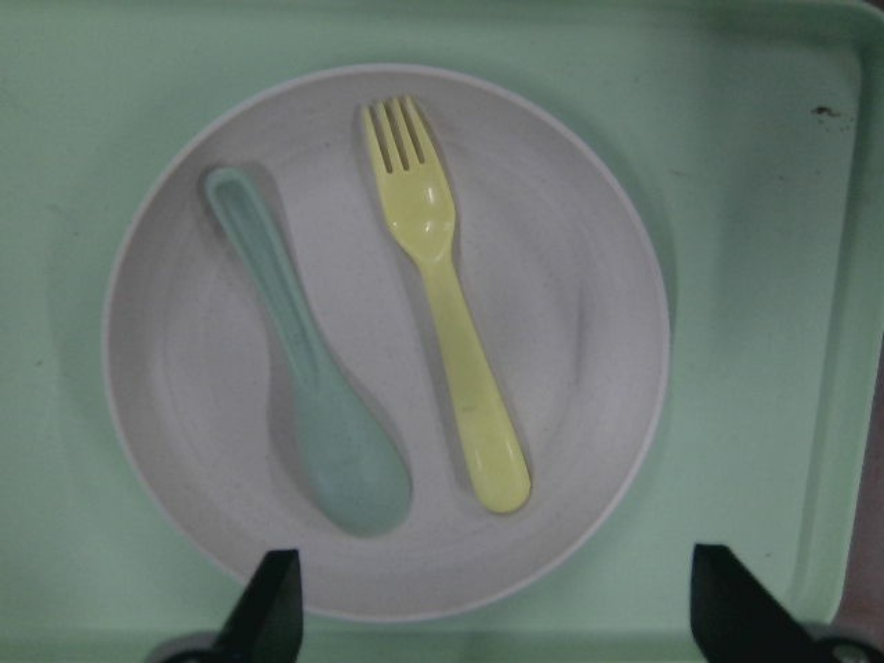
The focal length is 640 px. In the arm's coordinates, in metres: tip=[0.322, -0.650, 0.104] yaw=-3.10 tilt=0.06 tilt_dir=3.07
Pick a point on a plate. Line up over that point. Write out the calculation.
Plate: at (554, 254)
Spot straight below the gripper: (464, 455)
Offset right in the picture: about 0.035 m
Offset up in the picture: about 0.078 m
Picture right, in the arm's axes = (cos(yaw), sin(yaw)) = (cos(-3.10), sin(-3.10)) = (-0.999, -0.042)
Picture up, in the arm's axes = (-sin(yaw), cos(yaw)) = (0.042, -0.999)
Move = offset right * picture right + offset up * picture up = 0.035 * (-0.999, -0.042) + 0.078 * (0.042, -0.999) = (-0.032, -0.079) m
Target = tip + move = (0.322, -0.650) + (-0.032, -0.079) = (0.290, -0.729) m
Length of the move = sqrt((-0.032)^2 + (-0.079)^2) = 0.085 m
Lined up before moving (within 0.02 m)? 0.085 >= 0.02, so no
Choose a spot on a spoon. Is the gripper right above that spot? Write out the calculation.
Spoon: at (354, 466)
Spot straight below the gripper: (464, 455)
Offset right in the picture: about -0.044 m
Offset up in the picture: about -0.004 m
Picture right, in the arm's axes = (cos(yaw), sin(yaw)) = (cos(-3.10), sin(-3.10)) = (-0.999, -0.042)
Picture up, in the arm's axes = (-sin(yaw), cos(yaw)) = (0.042, -0.999)
Move = offset right * picture right + offset up * picture up = -0.044 * (-0.999, -0.042) + (-0.004) * (0.042, -0.999) = (0.044, 0.006) m
Target = tip + move = (0.322, -0.650) + (0.044, 0.006) = (0.366, -0.644) m
Length of the move = sqrt(0.044^2 + 0.006^2) = 0.044 m
Lined up (within 0.02 m)? 0.044 >= 0.02, so no
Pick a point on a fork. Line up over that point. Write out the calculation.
Fork: at (409, 171)
Spot straight below the gripper: (464, 455)
Offset right in the picture: about -0.019 m
Offset up in the picture: about 0.108 m
Picture right, in the arm's axes = (cos(yaw), sin(yaw)) = (cos(-3.10), sin(-3.10)) = (-0.999, -0.042)
Picture up, in the arm's axes = (-sin(yaw), cos(yaw)) = (0.042, -0.999)
Move = offset right * picture right + offset up * picture up = -0.019 * (-0.999, -0.042) + 0.108 * (0.042, -0.999) = (0.024, -0.107) m
Target = tip + move = (0.322, -0.650) + (0.024, -0.107) = (0.346, -0.757) m
Length of the move = sqrt(0.024^2 + (-0.107)^2) = 0.110 m
Lined up before moving (within 0.02 m)? 0.110 >= 0.02, so no
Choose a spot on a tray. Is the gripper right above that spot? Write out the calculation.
Tray: at (735, 113)
Spot straight below the gripper: (464, 455)
Offset right in the picture: about 0.106 m
Offset up in the picture: about 0.130 m
Picture right, in the arm's axes = (cos(yaw), sin(yaw)) = (cos(-3.10), sin(-3.10)) = (-0.999, -0.042)
Picture up, in the arm's axes = (-sin(yaw), cos(yaw)) = (0.042, -0.999)
Move = offset right * picture right + offset up * picture up = 0.106 * (-0.999, -0.042) + 0.130 * (0.042, -0.999) = (-0.100, -0.134) m
Target = tip + move = (0.322, -0.650) + (-0.100, -0.134) = (0.222, -0.784) m
Length of the move = sqrt((-0.100)^2 + (-0.134)^2) = 0.167 m
Lined up (within 0.02 m)? 0.167 >= 0.02, so no
